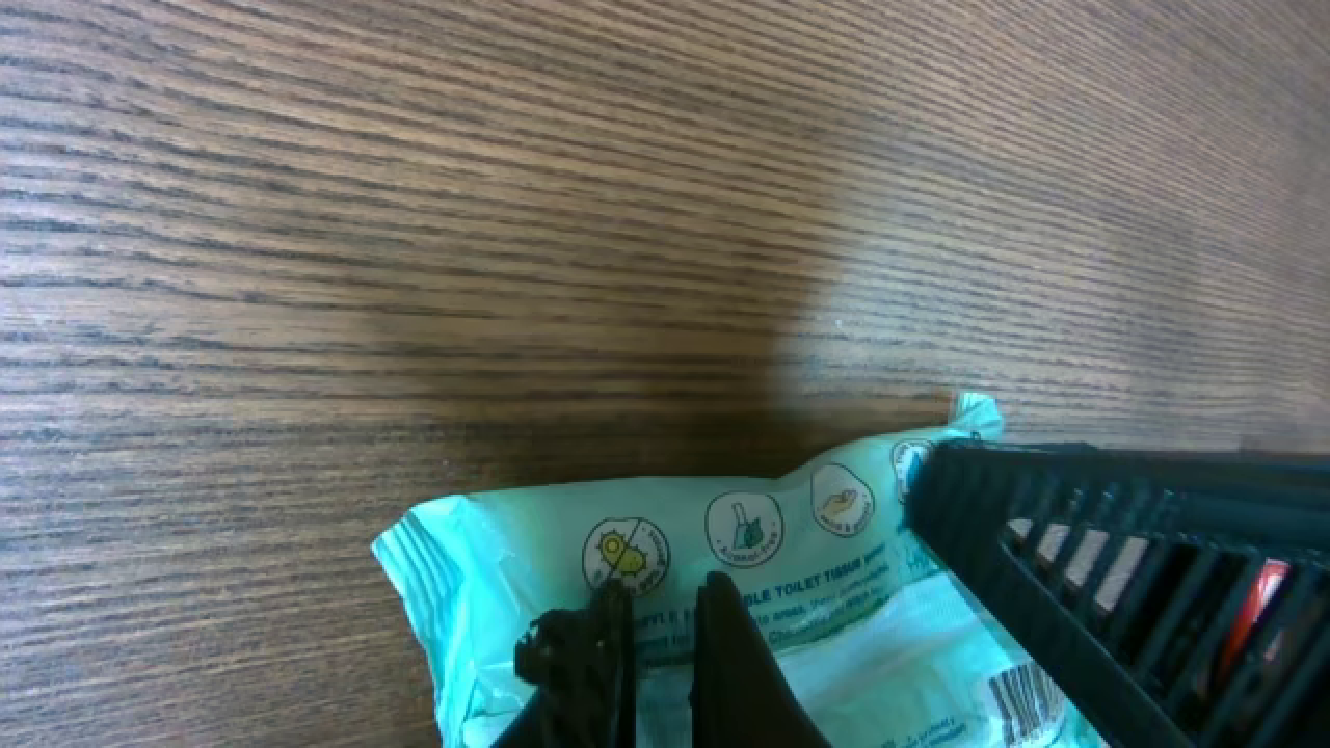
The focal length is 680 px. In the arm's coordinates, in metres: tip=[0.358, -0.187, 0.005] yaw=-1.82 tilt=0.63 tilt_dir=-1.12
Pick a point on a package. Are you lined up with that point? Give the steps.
Package: at (495, 557)
Going straight down, the gripper lands at: (660, 614)
Gap right in the picture ≈ -0.021 m
Gap up in the picture ≈ 0.009 m
Picture right, in the arm's axes = (cos(yaw), sin(yaw)) = (cos(-1.82), sin(-1.82)) = (-0.247, -0.969)
Picture up, in the arm's axes = (-sin(yaw), cos(yaw)) = (0.969, -0.247)
Move = gap right × picture right + gap up × picture up = -0.021 × (-0.247, -0.969) + 0.009 × (0.969, -0.247) = (0.014, 0.018) m
Goal = tip + move = (0.358, -0.187) + (0.014, 0.018) = (0.372, -0.169) m
Distance to move = √(0.014² + 0.018²) = 0.023 m
Lined up (within 0.02 m)? 0.023 ≥ 0.02, so no
